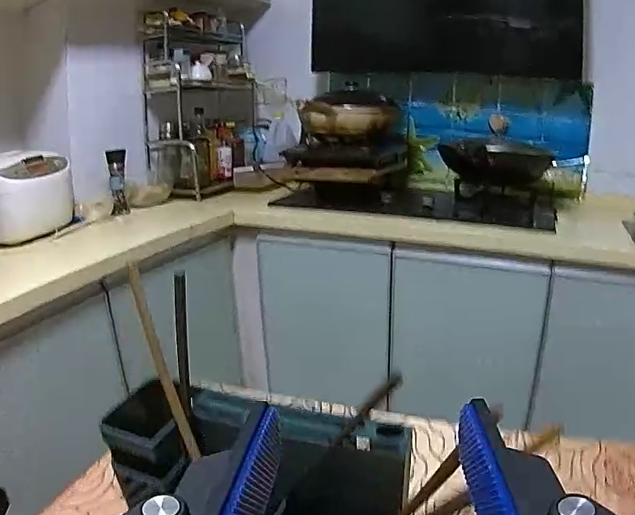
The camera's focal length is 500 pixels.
Comparing how far the point at (120, 19) and the point at (576, 345) are from the camera, the nearer is the point at (576, 345).
From where the picture was taken, the point at (161, 284) is about 109 cm away.
The distance between the lens and the point at (516, 52) is 127 cm.
In camera coordinates, the point at (198, 308) has a depth of 123 cm.
Relative to the camera, the point at (271, 145) sits at a depth of 169 cm.
The point at (632, 62) sits 121 cm from the camera.
The straight-line distance between the point at (516, 52) and the point at (120, 19) is 117 cm.
